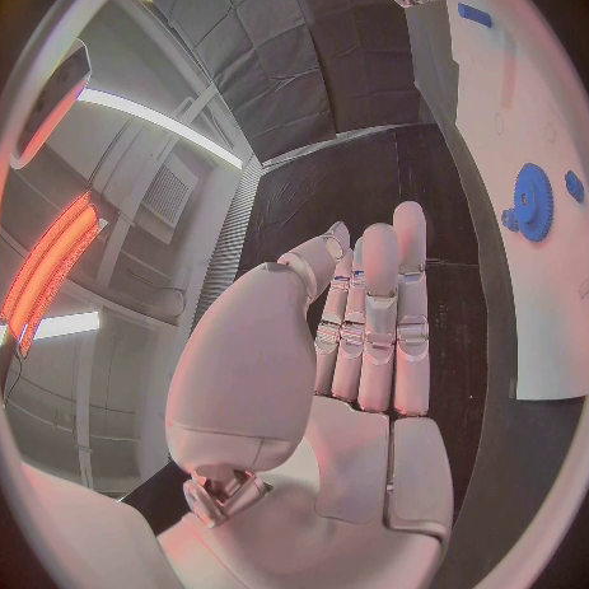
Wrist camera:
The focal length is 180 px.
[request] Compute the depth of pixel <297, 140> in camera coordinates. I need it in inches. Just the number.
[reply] 46.6
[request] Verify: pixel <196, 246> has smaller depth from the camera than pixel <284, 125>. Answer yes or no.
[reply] no
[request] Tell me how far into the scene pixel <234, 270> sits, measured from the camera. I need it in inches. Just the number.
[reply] 45.3
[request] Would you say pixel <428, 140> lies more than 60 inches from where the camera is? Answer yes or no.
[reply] no
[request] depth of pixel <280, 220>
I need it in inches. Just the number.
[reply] 42.5
